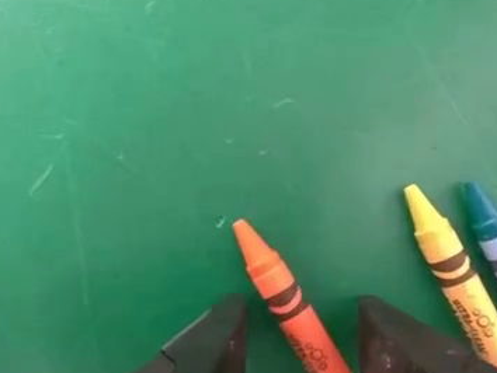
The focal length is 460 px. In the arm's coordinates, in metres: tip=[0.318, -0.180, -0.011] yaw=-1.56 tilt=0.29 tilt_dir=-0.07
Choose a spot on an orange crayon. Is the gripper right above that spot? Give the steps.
Orange crayon: at (315, 348)
Going straight down, the gripper lands at: (303, 314)
Gap right in the image ≈ 0.002 m
Gap up in the image ≈ -0.006 m
Image right, in the arm's axes = (cos(yaw), sin(yaw)) = (cos(-1.56), sin(-1.56)) = (0.011, -1.000)
Image up, in the arm's axes = (-sin(yaw), cos(yaw)) = (1.000, 0.011)
Move = gap right × image right + gap up × image up = 0.002 × (0.011, -1.000) + (-0.006) × (1.000, 0.011) = (-0.006, -0.002) m
Target = tip + move = (0.318, -0.180) + (-0.006, -0.002) = (0.312, -0.182) m
Distance to move = √((-0.006)² + (-0.002)²) = 0.006 m
Lined up (within 0.02 m)? 0.006 < 0.02, so yes
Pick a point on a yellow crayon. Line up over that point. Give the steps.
Yellow crayon: at (442, 250)
Going straight down, the gripper lands at: (303, 314)
Gap right in the image ≈ 0.029 m
Gap up in the image ≈ 0.016 m
Image right, in the arm's axes = (cos(yaw), sin(yaw)) = (cos(-1.56), sin(-1.56)) = (0.011, -1.000)
Image up, in the arm's axes = (-sin(yaw), cos(yaw)) = (1.000, 0.011)
Move = gap right × image right + gap up × image up = 0.029 × (0.011, -1.000) + 0.016 × (1.000, 0.011) = (0.016, -0.029) m
Target = tip + move = (0.318, -0.180) + (0.016, -0.029) = (0.334, -0.209) m
Distance to move = √(0.016² + (-0.029)²) = 0.033 m
Lined up before the move (within 0.02 m)? 0.033 ≥ 0.02, so no
